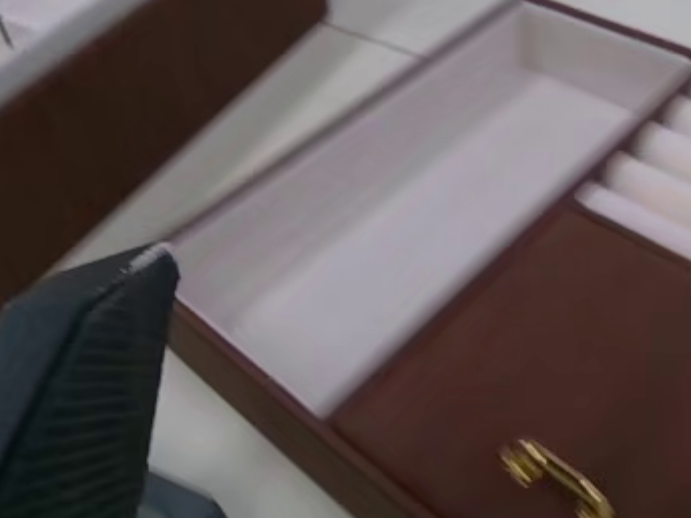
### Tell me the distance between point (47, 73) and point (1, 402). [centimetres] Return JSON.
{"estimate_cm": 15.1}

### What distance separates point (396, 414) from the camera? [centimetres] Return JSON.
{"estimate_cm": 14.9}

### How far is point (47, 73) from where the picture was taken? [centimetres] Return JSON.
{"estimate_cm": 19.5}

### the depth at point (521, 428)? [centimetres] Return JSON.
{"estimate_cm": 14.5}

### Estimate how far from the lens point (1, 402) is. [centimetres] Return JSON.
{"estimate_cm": 6.3}

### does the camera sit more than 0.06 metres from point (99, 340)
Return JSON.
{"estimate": true}

